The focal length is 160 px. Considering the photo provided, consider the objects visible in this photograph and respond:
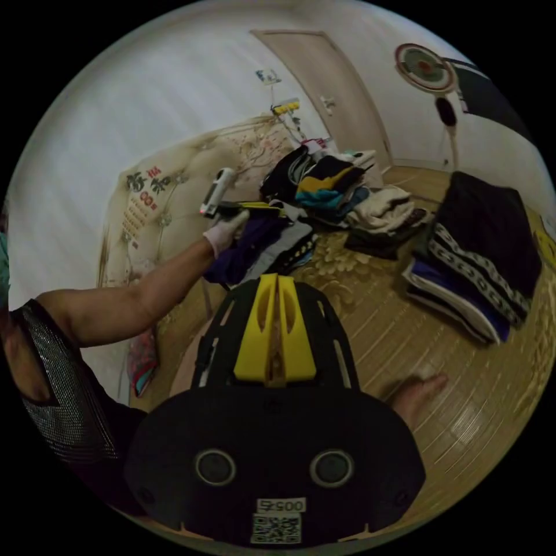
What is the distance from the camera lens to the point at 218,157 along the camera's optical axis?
2.824ft

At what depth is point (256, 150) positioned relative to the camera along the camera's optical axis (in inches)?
37.24

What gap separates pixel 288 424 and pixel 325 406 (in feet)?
0.045

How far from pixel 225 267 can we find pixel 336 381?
1.588 feet

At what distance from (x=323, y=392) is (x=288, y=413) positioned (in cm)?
1.4

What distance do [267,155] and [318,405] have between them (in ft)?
4.509

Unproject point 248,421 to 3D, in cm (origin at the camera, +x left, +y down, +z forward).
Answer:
(1.0, 4.4, 4.0)

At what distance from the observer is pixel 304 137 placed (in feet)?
3.361

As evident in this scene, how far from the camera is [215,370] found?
6.0cm

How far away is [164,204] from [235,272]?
850 mm

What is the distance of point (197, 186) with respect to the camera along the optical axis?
886mm

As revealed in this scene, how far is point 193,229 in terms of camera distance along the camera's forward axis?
99.1cm

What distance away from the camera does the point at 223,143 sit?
830 mm

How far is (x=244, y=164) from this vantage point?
3.139 feet

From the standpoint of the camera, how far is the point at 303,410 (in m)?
0.043

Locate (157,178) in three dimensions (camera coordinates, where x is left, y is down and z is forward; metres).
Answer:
(0.790, -0.670, 0.737)

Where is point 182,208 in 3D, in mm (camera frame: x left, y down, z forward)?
(654, -488, 901)

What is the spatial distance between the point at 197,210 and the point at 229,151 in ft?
1.553
